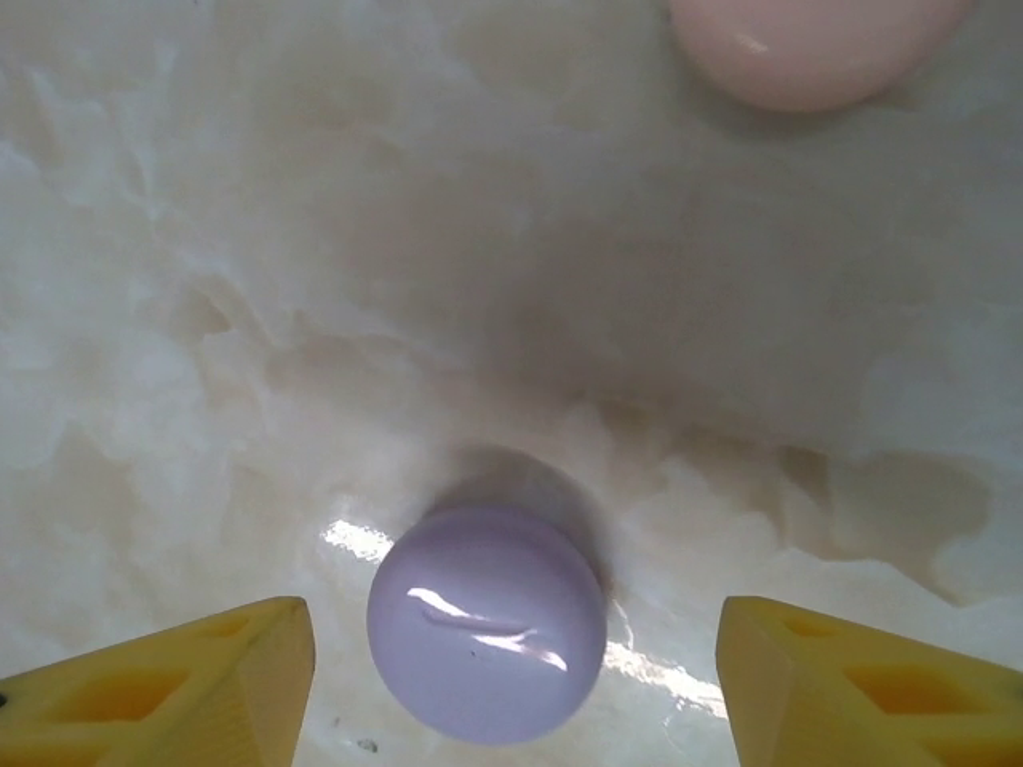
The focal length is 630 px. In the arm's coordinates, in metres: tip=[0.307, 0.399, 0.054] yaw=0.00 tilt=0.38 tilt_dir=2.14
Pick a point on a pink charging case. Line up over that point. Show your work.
Pink charging case: at (816, 48)
Spot straight below the gripper: (544, 557)
Error right in the image ~ 0.043 m
Error up in the image ~ 0.087 m
Image right, in the arm's axes = (cos(yaw), sin(yaw)) = (cos(0.00), sin(0.00)) = (1.000, 0.000)
Image up, in the arm's axes = (-sin(yaw), cos(yaw)) = (0.000, 1.000)
Move = error right * image right + error up * image up = 0.043 * (1.000, 0.000) + 0.087 * (0.000, 1.000) = (0.043, 0.087) m
Goal = tip + move = (0.307, 0.399) + (0.043, 0.087) = (0.350, 0.486) m
Distance to move = sqrt(0.043**2 + 0.087**2) = 0.097 m
Already lined up (within 0.02 m)? 0.097 >= 0.02, so no
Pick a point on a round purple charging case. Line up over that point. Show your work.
Round purple charging case: at (488, 623)
Spot straight below the gripper: (544, 557)
Error right in the image ~ -0.010 m
Error up in the image ~ -0.013 m
Image right, in the arm's axes = (cos(yaw), sin(yaw)) = (cos(0.00), sin(0.00)) = (1.000, 0.000)
Image up, in the arm's axes = (-sin(yaw), cos(yaw)) = (0.000, 1.000)
Move = error right * image right + error up * image up = -0.010 * (1.000, 0.000) + (-0.013) * (0.000, 1.000) = (-0.010, -0.013) m
Goal = tip + move = (0.307, 0.399) + (-0.010, -0.013) = (0.297, 0.386) m
Distance to move = sqrt((-0.010)**2 + (-0.013)**2) = 0.016 m
Already lined up (within 0.02 m)? 0.016 < 0.02, so yes
